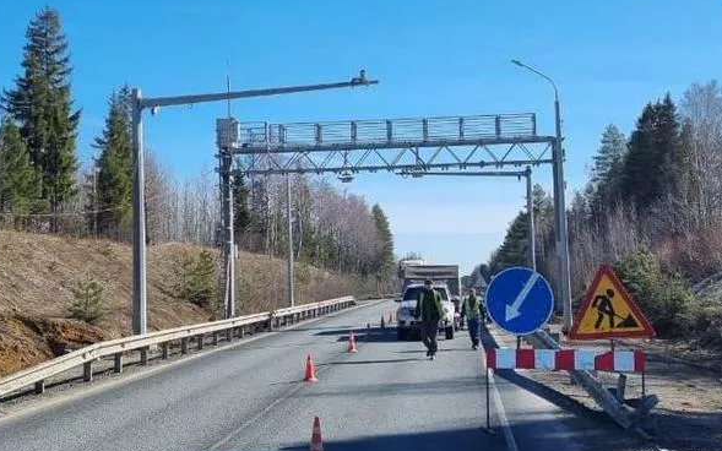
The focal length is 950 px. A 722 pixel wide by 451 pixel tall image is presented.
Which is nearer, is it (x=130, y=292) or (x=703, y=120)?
(x=130, y=292)

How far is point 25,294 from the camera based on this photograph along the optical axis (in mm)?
35605

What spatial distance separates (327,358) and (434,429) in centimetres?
1226

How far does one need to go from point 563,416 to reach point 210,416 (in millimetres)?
5081

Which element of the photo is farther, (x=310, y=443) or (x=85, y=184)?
(x=85, y=184)

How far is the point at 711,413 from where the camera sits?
14.2m

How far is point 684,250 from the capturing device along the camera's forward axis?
48.6m

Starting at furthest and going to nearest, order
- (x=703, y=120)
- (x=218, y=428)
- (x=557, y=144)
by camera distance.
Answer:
(x=703, y=120)
(x=557, y=144)
(x=218, y=428)

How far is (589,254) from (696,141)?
1086 cm

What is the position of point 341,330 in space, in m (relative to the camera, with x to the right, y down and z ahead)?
(-0.80, 4.31, 39.15)

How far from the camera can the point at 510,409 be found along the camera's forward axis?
14.2 metres

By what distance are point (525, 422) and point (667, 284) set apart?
24507 millimetres

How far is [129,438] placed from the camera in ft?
38.9

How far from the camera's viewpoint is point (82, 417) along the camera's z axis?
1409 centimetres

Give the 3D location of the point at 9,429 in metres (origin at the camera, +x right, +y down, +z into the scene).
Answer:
(-4.80, 2.78, 13.08)

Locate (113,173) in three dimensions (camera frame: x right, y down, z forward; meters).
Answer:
(-17.09, -3.60, 65.92)

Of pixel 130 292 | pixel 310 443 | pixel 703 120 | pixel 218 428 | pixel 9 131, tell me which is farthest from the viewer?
pixel 703 120

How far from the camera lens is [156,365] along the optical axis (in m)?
23.6

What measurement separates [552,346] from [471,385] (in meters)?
1.68

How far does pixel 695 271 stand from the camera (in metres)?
45.9

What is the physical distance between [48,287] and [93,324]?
20.8 ft

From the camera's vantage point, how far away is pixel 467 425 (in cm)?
1249

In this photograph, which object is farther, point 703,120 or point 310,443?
point 703,120
